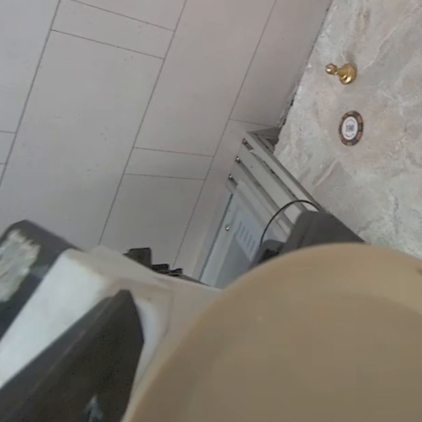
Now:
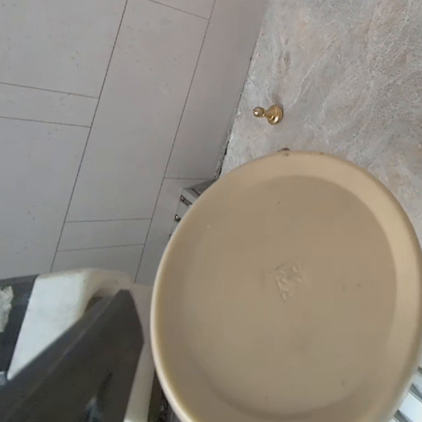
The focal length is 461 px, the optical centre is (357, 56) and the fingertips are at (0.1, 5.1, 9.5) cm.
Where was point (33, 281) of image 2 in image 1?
[60, 253]
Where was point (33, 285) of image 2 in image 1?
[57, 259]
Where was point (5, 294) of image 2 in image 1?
[30, 252]
